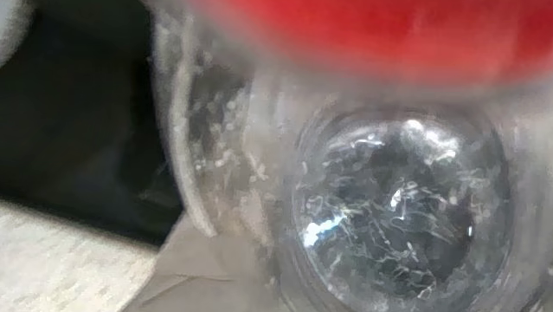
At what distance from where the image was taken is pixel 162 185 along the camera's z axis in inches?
9.84

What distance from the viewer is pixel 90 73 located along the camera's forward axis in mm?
267

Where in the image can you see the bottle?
(404, 223)

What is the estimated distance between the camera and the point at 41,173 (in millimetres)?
270

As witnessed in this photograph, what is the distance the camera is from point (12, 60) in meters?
0.281

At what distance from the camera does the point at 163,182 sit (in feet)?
0.822

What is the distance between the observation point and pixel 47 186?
0.269 meters
